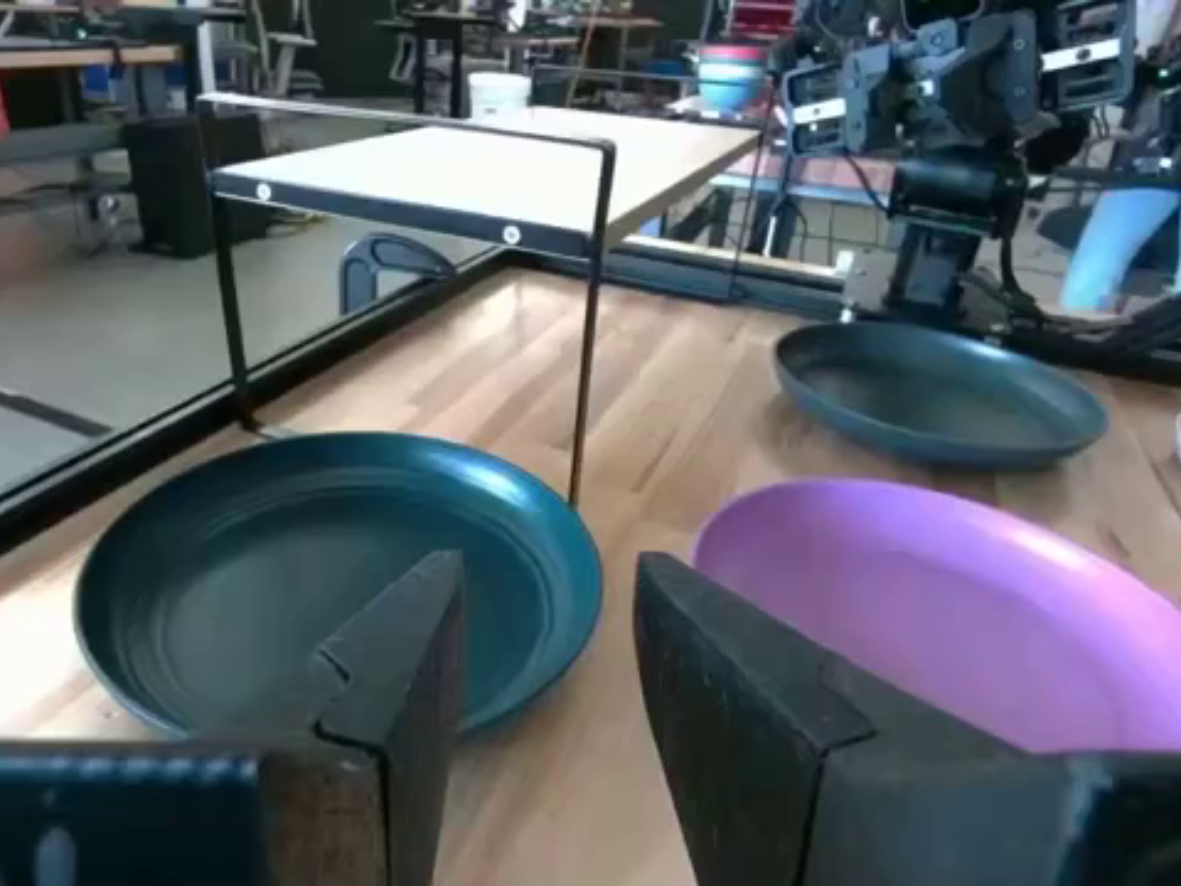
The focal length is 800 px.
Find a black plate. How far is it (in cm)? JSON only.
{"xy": [239, 564], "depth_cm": 34.4}
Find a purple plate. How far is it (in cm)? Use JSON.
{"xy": [950, 594], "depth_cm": 35.7}
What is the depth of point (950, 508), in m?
0.382
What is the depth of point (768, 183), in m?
1.668
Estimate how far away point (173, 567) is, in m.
0.329
